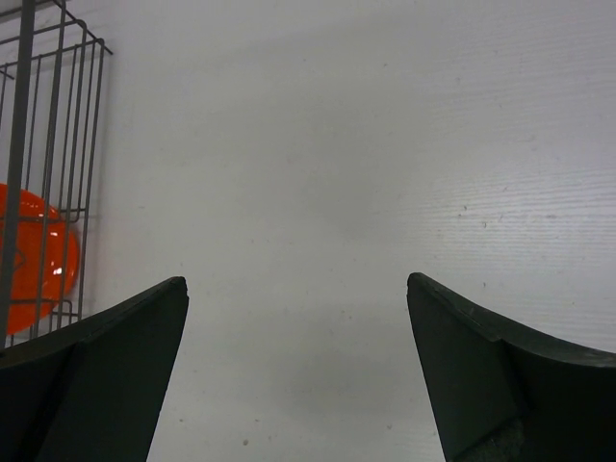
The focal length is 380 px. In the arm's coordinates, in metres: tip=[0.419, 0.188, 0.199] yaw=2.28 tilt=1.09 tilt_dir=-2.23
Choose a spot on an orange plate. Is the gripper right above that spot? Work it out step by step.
Orange plate: pixel (22, 313)
Where the gripper would land: (379, 292)
Offset right in the picture ~ -0.343 m
Offset up in the picture ~ -0.016 m
Picture right, in the arm's axes = (cos(yaw), sin(yaw)) = (cos(2.28), sin(2.28)) = (-0.651, 0.759)
Picture up, in the arm's axes = (-sin(yaw), cos(yaw)) = (-0.759, -0.651)
Move = offset right * picture right + offset up * picture up = -0.343 * (-0.651, 0.759) + (-0.016) * (-0.759, -0.651) = (0.235, -0.250) m
New position = tip + move = (0.419, 0.188) + (0.235, -0.250) = (0.654, -0.062) m
Distance to move = sqrt(0.235**2 + (-0.250)**2) = 0.343 m
Lined up (within 0.02 m)? 0.343 >= 0.02, so no
